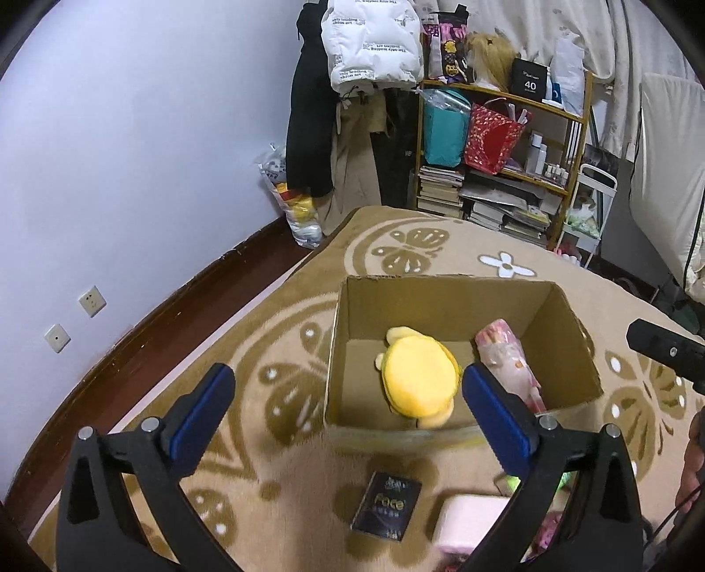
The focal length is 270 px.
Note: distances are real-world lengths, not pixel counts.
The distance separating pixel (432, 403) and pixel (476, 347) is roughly 12 cm.
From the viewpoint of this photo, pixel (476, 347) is 32 cm away.
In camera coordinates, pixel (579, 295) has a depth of 38 cm.
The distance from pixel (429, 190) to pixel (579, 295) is 85 cm.
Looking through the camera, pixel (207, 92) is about 71 cm away.
